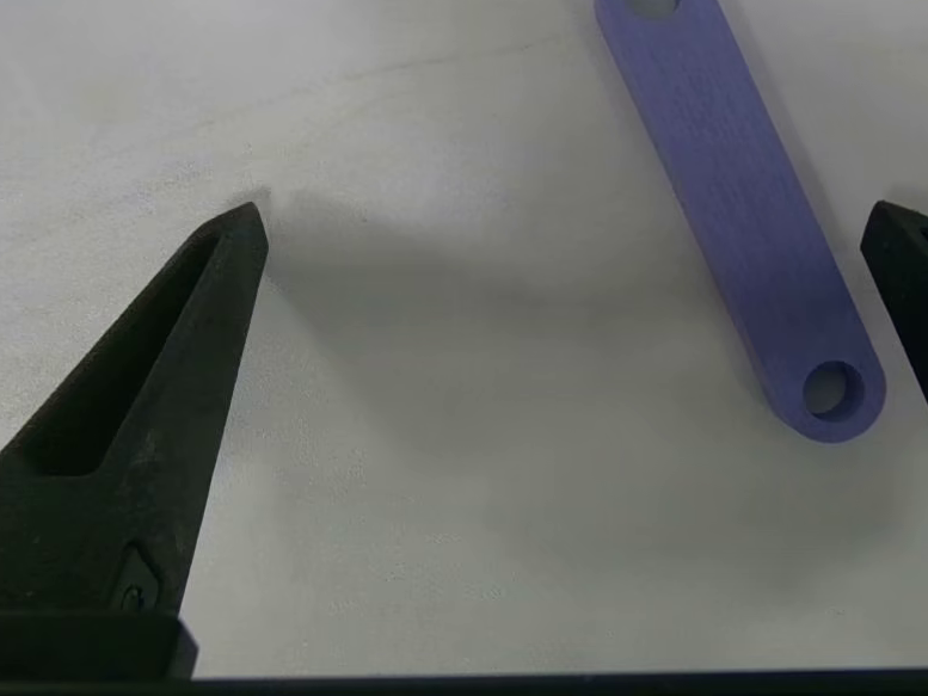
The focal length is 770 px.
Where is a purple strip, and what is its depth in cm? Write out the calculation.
Pixel: (676, 53)
Endpoints: (685, 214), (792, 167)
Size in pixels = √((792 - 685)² + (214 - 167)²) = 117 px
True size ≈ 1.9 cm
Distance = focal length · true size / size in pixels = 770 · 1.9 / 117 = 12.5 cm
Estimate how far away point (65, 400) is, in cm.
8.0
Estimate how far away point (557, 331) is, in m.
0.132
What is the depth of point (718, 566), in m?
0.133
